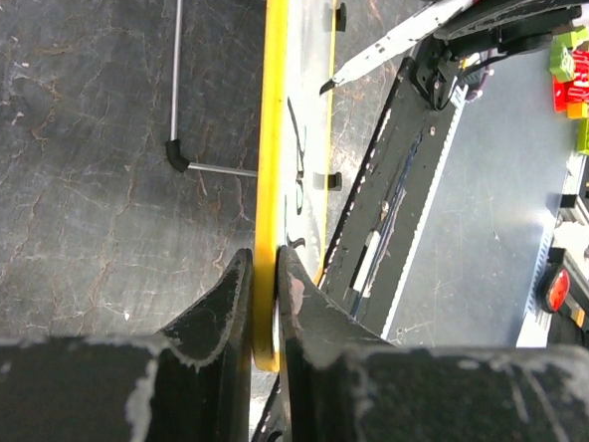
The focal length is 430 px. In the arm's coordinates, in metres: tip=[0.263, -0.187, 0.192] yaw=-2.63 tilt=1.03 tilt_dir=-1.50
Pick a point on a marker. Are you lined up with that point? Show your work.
Marker: at (426, 21)
Where the gripper would land, going straight down: (114, 232)
Offset right in the picture ≈ 0.062 m
Offset up in the picture ≈ 0.089 m
Picture right, in the arm's axes = (cos(yaw), sin(yaw)) = (cos(-2.63), sin(-2.63)) = (-0.872, -0.490)
Picture up, in the arm's axes = (-sin(yaw), cos(yaw)) = (0.490, -0.872)
Move = offset right × picture right + offset up × picture up = 0.062 × (-0.872, -0.490) + 0.089 × (0.490, -0.872) = (-0.010, -0.108) m
Goal = tip + move = (0.263, -0.187) + (-0.010, -0.108) = (0.253, -0.295) m
Length of the move = √((-0.010)² + (-0.108)²) = 0.108 m
Lined up (within 0.02 m)? 0.108 ≥ 0.02, so no
